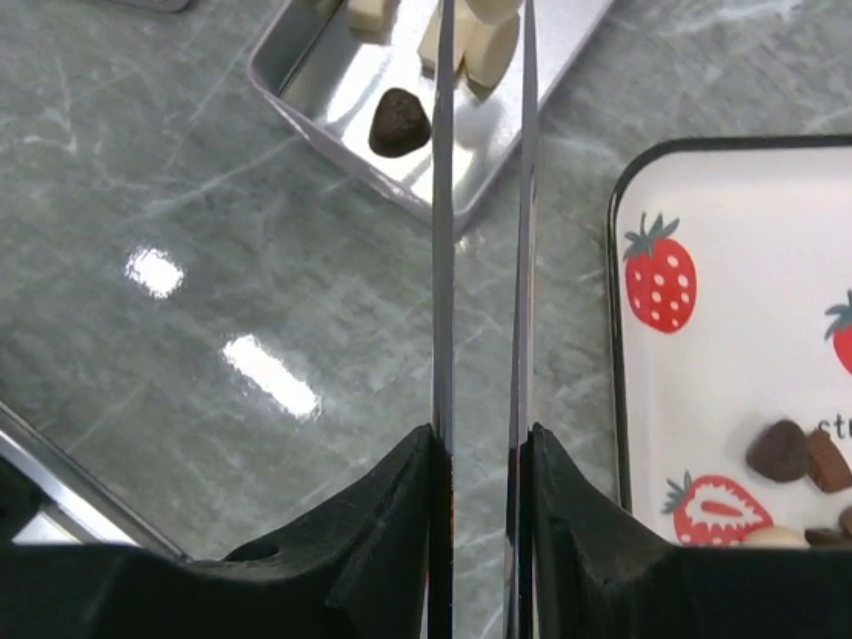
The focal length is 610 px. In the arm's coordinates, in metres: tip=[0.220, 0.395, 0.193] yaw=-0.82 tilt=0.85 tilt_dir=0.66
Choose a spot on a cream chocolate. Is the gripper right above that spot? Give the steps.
Cream chocolate: at (492, 43)
Spot straight below the gripper: (466, 389)
Offset right in the image: about 0.013 m
Offset up in the image: about 0.174 m
Image right, in the arm's axes = (cos(yaw), sin(yaw)) = (cos(-0.82), sin(-0.82)) = (0.682, -0.731)
Image up, in the arm's axes = (-sin(yaw), cos(yaw)) = (0.731, 0.682)
Move = offset right * image right + offset up * image up = 0.013 * (0.682, -0.731) + 0.174 * (0.731, 0.682) = (0.136, 0.109) m
Target = tip + move = (0.220, 0.395) + (0.136, 0.109) = (0.356, 0.504) m
Length of the move = sqrt(0.136^2 + 0.109^2) = 0.174 m
Lined up (within 0.02 m)? 0.174 >= 0.02, so no
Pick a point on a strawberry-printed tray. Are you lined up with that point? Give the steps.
Strawberry-printed tray: at (738, 231)
Spot straight below the gripper: (466, 389)
Offset right in the image: about 0.151 m
Offset up in the image: about 0.087 m
Image right, in the arm's axes = (cos(yaw), sin(yaw)) = (cos(-0.82), sin(-0.82)) = (0.682, -0.731)
Image up, in the arm's axes = (-sin(yaw), cos(yaw)) = (0.731, 0.682)
Move = offset right * image right + offset up * image up = 0.151 * (0.682, -0.731) + 0.087 * (0.731, 0.682) = (0.167, -0.051) m
Target = tip + move = (0.220, 0.395) + (0.167, -0.051) = (0.387, 0.344) m
Length of the move = sqrt(0.167^2 + (-0.051)^2) = 0.175 m
Lined up (within 0.02 m)? 0.175 >= 0.02, so no
